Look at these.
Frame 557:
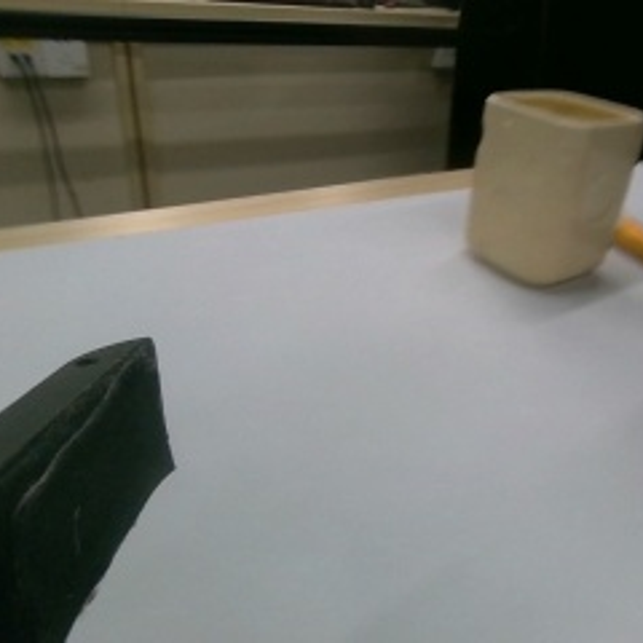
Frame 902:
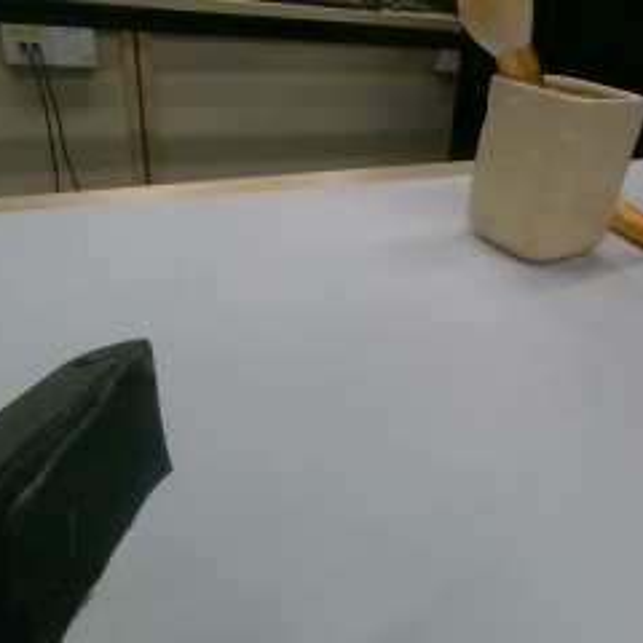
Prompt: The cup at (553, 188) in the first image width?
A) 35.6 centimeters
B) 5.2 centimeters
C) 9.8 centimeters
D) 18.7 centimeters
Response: C

